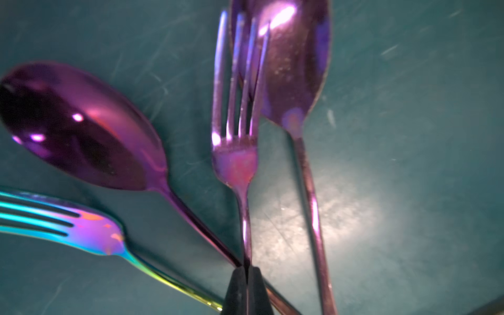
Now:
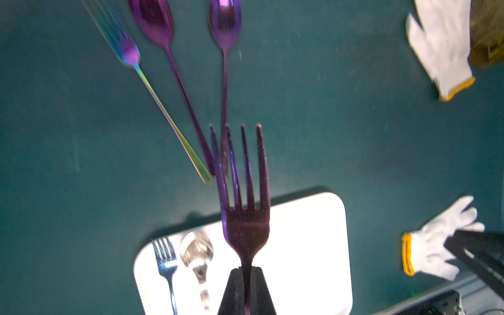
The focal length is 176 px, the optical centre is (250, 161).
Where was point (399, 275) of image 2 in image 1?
out of view
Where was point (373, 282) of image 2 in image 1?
out of view
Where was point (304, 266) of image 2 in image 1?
out of view
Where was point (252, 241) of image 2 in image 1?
moved
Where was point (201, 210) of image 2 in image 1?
out of view
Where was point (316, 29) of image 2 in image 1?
out of view
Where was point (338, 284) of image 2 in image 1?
out of view
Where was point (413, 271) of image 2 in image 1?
out of view
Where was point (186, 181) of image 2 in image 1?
out of view
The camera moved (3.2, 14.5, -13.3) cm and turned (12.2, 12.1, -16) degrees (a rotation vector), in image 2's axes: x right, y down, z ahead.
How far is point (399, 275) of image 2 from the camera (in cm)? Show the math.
In image 1: out of view, so can't triangulate
Estimated depth ≈ 35.3 cm
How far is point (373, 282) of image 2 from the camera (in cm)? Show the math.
In image 1: out of view, so can't triangulate
Estimated depth ≈ 33.8 cm
